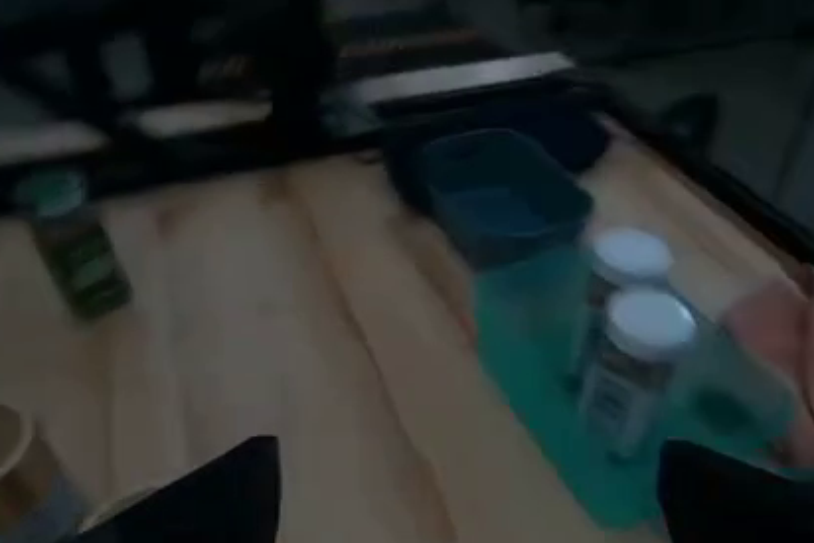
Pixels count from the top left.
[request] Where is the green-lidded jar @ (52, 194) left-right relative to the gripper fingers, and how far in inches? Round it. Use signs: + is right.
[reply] -10
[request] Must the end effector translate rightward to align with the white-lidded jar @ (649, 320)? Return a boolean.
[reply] True
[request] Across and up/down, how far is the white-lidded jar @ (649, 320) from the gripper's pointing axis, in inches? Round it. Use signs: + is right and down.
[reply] (4, 2)
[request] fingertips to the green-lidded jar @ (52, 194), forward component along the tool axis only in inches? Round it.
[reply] 14
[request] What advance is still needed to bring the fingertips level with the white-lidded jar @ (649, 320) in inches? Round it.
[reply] 9
